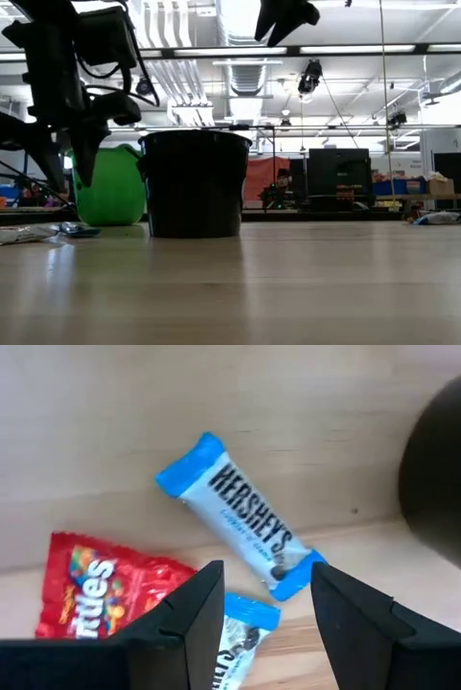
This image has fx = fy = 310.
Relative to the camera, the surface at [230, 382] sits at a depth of 14 cm.
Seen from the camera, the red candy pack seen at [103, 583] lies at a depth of 15 cm.
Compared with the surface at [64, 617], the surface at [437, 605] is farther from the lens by 5 cm.
